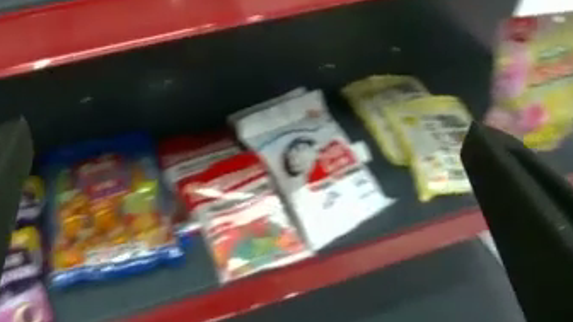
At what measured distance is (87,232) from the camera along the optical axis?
0.659 metres

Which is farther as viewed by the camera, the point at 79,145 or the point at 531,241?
the point at 79,145

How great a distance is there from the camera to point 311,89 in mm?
892

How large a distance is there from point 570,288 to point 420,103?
2.613 feet

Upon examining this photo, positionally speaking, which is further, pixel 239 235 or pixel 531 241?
pixel 239 235

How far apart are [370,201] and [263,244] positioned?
15.5 cm

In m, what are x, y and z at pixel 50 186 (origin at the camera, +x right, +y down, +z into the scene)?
(-0.313, 0.035, 0.702)

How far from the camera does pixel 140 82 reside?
758 mm

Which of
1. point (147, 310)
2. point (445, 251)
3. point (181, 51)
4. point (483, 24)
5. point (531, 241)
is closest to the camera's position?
point (531, 241)

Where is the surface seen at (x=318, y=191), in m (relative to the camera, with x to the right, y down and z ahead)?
(0.036, 0.041, 0.726)

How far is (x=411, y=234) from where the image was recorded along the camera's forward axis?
741 millimetres

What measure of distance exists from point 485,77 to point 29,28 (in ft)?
2.563

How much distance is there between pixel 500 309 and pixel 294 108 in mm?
577

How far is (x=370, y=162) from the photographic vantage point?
2.644ft

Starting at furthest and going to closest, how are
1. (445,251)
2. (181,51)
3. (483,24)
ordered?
1. (445,251)
2. (483,24)
3. (181,51)

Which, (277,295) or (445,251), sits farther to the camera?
(445,251)

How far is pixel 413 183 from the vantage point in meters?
0.787

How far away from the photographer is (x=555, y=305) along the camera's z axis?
0.103 metres

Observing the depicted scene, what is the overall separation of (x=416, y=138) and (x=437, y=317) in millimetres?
401

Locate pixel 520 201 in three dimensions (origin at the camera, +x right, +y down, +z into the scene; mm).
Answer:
(44, 8, 113)

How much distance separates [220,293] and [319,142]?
245mm

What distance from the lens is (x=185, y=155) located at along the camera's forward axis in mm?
776

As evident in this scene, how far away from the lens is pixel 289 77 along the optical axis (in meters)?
0.861
